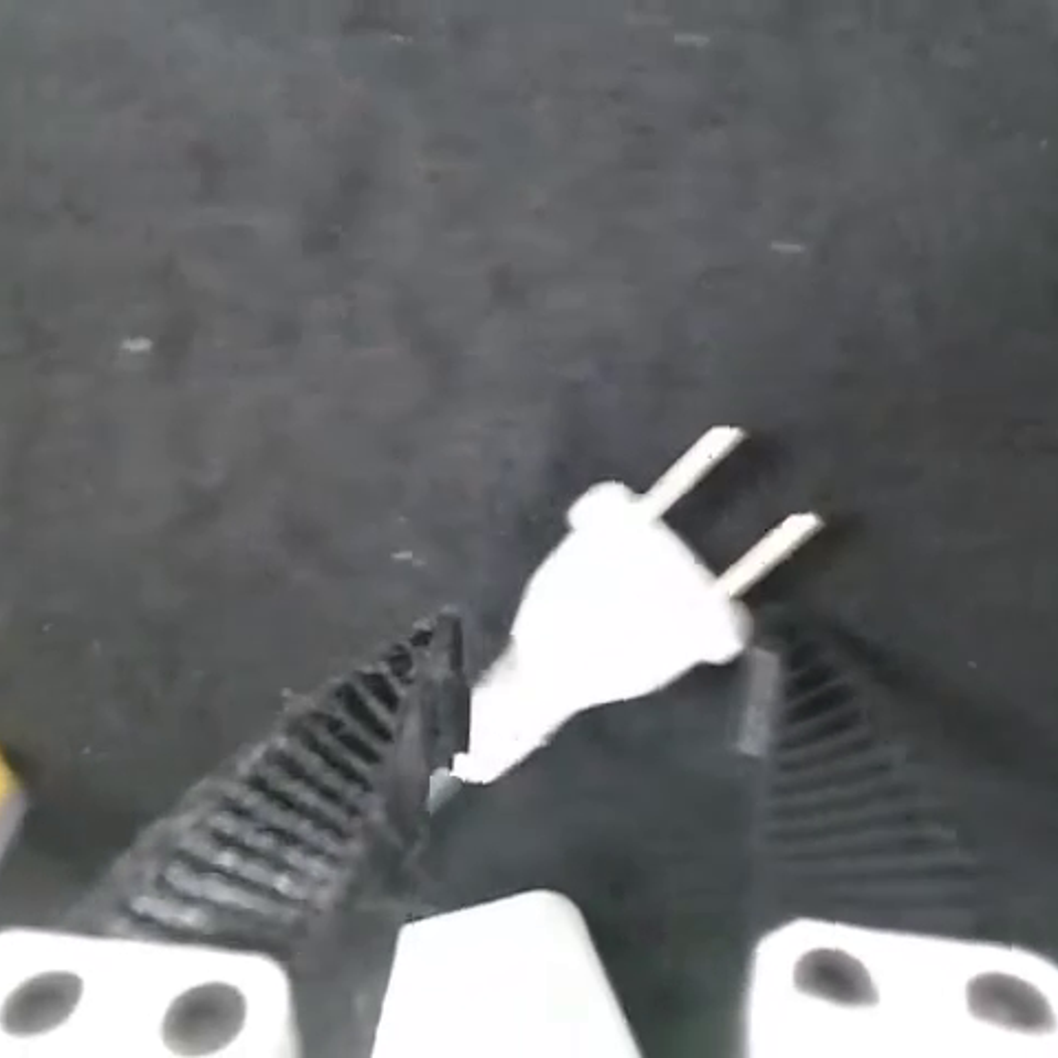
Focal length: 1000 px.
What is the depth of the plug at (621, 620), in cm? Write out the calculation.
Physical span ~ 2.4 cm
Edge pixels: (567, 511), (655, 689)
Apparent span = sqrt((655 - 567)**2 + (689 - 511)**2) = 199 px
Depth = focal length * physical span / apparent span = 1000 * 2.4 / 199 = 12.1 cm
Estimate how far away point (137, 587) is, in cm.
13.8
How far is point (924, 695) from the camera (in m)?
0.114
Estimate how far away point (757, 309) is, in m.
0.110
